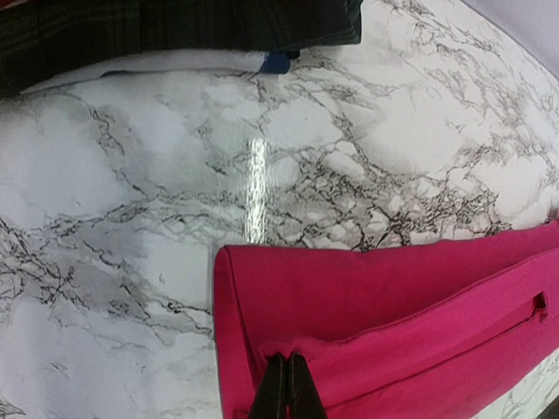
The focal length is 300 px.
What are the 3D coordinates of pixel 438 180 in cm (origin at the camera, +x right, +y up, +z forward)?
(14.1, 3.2, 24.5)

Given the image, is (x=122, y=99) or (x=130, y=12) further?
(x=122, y=99)

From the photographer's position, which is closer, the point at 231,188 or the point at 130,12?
the point at 130,12

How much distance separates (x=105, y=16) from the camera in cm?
10.9

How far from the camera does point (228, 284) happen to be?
0.180 metres

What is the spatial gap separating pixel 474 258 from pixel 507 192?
0.406ft

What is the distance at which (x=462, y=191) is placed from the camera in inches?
10.08

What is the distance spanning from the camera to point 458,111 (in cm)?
26.2

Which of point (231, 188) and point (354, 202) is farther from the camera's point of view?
point (354, 202)

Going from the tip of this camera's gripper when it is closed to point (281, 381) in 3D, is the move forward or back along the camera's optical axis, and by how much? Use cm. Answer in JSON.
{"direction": "back", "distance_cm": 1.9}

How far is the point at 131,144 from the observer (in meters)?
0.170

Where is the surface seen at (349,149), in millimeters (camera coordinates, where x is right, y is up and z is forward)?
(49, 50, 217)

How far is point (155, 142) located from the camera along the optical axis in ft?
0.574

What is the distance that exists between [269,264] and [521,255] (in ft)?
0.941

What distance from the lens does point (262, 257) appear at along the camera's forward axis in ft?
0.599

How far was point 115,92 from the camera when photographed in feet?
0.546

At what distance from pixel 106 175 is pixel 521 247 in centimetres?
41.0

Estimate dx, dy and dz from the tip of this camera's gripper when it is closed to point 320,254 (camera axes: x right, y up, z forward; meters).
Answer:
(0.023, 0.026, 0.108)

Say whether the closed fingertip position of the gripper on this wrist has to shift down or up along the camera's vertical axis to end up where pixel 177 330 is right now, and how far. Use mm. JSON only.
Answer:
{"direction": "down", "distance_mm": 22}

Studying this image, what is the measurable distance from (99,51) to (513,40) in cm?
57.0

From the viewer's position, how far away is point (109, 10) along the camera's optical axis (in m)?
0.108

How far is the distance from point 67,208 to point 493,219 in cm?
39.3

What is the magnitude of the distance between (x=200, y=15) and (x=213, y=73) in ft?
0.191

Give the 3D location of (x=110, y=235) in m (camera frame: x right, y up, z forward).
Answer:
(-0.111, -0.013, 0.165)

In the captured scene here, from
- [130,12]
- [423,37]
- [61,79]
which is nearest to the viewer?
[130,12]

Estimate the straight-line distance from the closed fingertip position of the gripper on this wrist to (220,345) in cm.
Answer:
10.2

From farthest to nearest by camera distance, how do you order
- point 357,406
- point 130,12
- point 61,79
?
point 357,406
point 61,79
point 130,12
